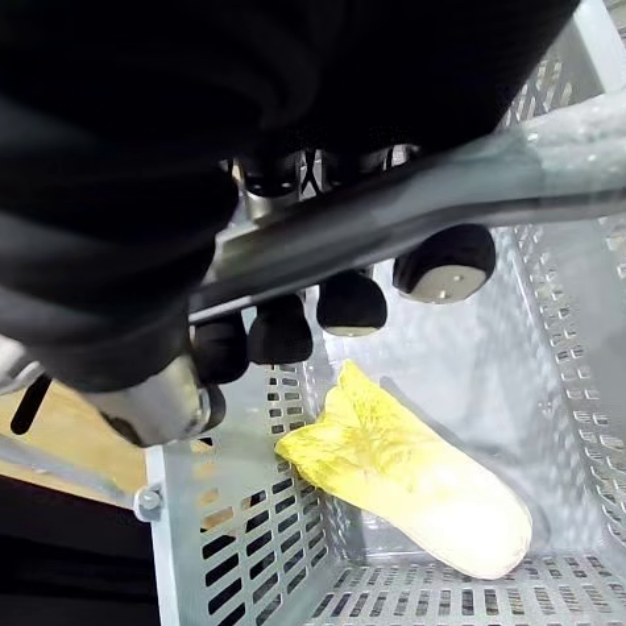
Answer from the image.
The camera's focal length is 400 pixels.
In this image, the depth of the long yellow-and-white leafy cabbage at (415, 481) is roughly 29 cm.
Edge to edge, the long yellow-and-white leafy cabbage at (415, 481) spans 7 cm.
